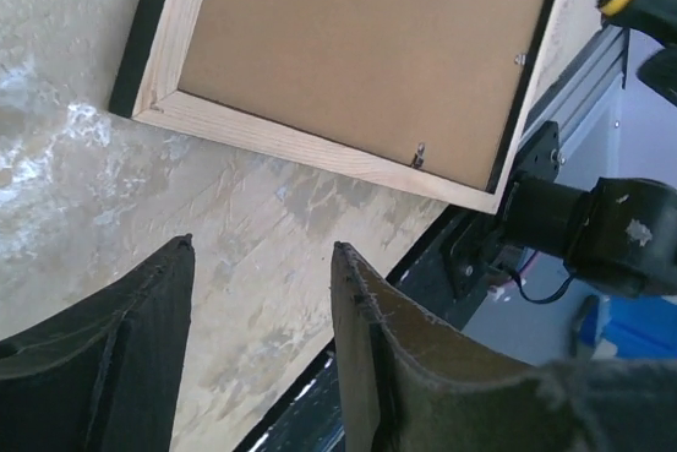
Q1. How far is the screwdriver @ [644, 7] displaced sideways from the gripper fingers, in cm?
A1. right 12.9

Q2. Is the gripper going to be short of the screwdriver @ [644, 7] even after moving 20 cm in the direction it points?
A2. no

